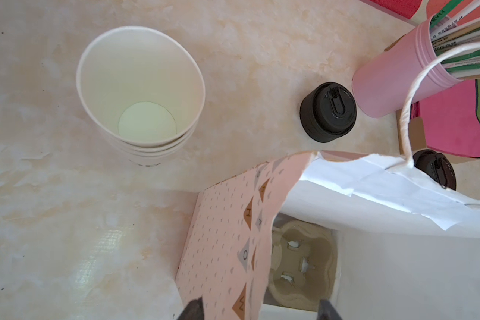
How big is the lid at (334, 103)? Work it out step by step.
Actual span: about 7.8 cm
Edge pixels: (334, 82), (334, 134)
Span in the image = 134 - 82 = 52 px
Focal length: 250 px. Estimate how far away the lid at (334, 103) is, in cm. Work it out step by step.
Distance from the camera = focal length * actual span / span in the image = 250 * 7.8 / 52 = 37.5 cm
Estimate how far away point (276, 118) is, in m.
0.418
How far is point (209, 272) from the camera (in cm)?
18.0
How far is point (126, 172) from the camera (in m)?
0.315
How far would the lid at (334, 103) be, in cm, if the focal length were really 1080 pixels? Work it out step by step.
Distance from the camera = focal length * actual span / span in the image = 1080 * 7.8 / 52 = 162.0 cm
